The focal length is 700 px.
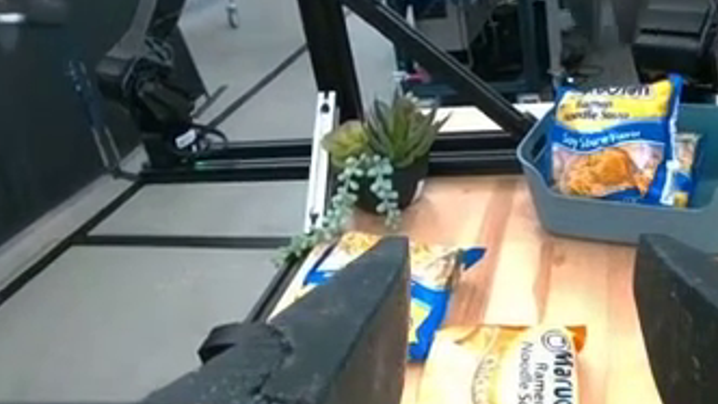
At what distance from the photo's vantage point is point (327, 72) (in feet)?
2.383

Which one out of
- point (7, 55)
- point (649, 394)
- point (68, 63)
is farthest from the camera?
point (68, 63)

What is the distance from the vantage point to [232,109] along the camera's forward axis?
3412 mm

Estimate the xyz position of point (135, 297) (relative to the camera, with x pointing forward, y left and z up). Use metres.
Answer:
(2.183, 0.643, -0.272)

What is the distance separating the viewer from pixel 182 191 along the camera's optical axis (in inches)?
110.53

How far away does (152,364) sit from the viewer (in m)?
1.890

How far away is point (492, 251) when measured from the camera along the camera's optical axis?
61.2 centimetres

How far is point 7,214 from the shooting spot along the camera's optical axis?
2677mm

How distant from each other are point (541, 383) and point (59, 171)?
9.097ft

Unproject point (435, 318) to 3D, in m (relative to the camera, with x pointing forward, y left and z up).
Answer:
(0.519, -0.058, -0.085)

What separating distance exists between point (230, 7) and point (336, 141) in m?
4.283

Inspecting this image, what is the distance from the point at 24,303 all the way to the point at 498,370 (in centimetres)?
215.5

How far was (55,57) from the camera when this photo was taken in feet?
9.344

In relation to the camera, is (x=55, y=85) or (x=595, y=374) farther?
(x=55, y=85)

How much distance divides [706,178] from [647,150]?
126 millimetres

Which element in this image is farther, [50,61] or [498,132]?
[50,61]

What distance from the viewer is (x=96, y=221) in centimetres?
270.6

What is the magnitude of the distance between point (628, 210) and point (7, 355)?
194.2 cm

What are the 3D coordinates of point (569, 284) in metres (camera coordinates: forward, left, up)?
(0.550, -0.169, -0.066)

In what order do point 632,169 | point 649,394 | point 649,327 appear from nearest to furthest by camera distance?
1. point 649,327
2. point 649,394
3. point 632,169

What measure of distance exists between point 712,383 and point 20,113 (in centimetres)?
294.5

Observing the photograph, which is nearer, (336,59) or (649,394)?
(649,394)

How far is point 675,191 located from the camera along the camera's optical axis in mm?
547
